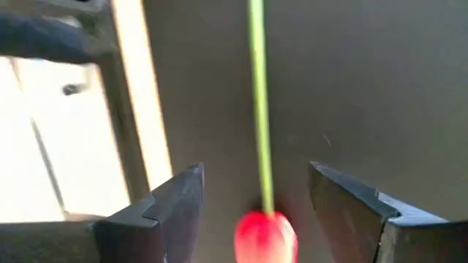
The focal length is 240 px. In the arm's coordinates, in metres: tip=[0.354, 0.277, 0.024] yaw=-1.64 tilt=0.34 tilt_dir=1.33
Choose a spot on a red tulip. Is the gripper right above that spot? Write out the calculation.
Red tulip: at (265, 238)
Spot straight below the gripper: (272, 151)
Gap right in the image ≈ 0.001 m
Gap up in the image ≈ -0.048 m
Image right, in the arm's axes = (cos(yaw), sin(yaw)) = (cos(-1.64), sin(-1.64)) = (-0.069, -0.998)
Image up, in the arm's axes = (-sin(yaw), cos(yaw)) = (0.998, -0.069)
Move = gap right × image right + gap up × image up = 0.001 × (-0.069, -0.998) + (-0.048) × (0.998, -0.069) = (-0.048, 0.002) m
Goal = tip + move = (0.354, 0.277) + (-0.048, 0.002) = (0.306, 0.279) m
Distance to move = √((-0.048)² + 0.002²) = 0.048 m
Lined up (within 0.02 m)? 0.048 ≥ 0.02, so no
